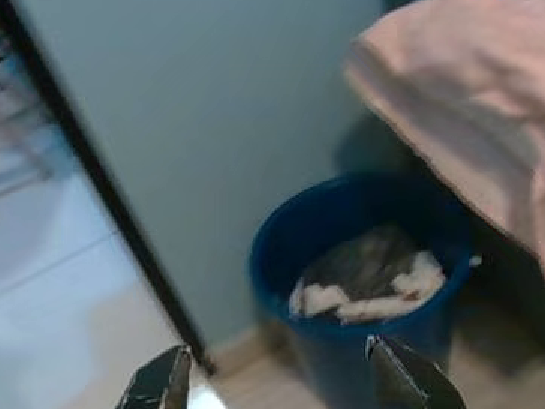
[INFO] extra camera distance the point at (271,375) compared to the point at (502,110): 45.4 cm
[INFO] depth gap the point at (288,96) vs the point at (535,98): 28.1 cm
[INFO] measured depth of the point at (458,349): 98.8 cm
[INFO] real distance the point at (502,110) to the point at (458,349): 52.0 cm
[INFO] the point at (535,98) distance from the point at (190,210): 46.6 cm
